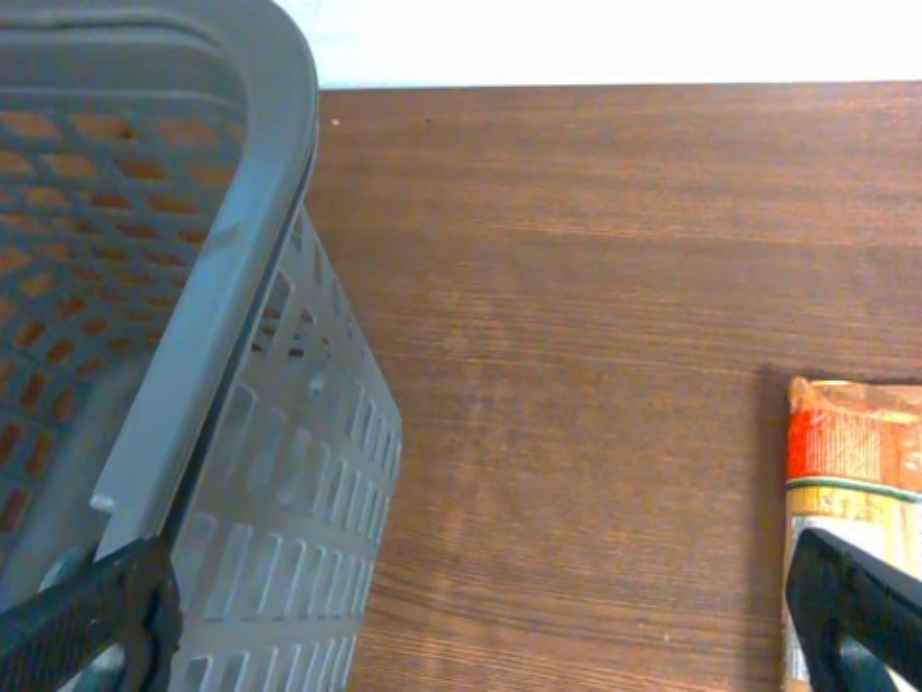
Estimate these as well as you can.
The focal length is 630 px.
What's the forward offset of the grey basket seen at (93, 127) from the fingertips along the tool axis? Tell me briefly. 0.179 meters more.
What's the forward offset of the orange package seen at (878, 444) from the fingertips along the tool axis? Tell me briefly. 0.209 meters more.
What would it take, sideways and vertically, for the arm to point at the grey basket seen at (93, 127)? Tell me briefly. It needs 0.151 meters to the left and 0.044 meters up.
Relative to where the hand is now, is the orange package seen at (878, 444) left or right? Tell me briefly. Should be right.
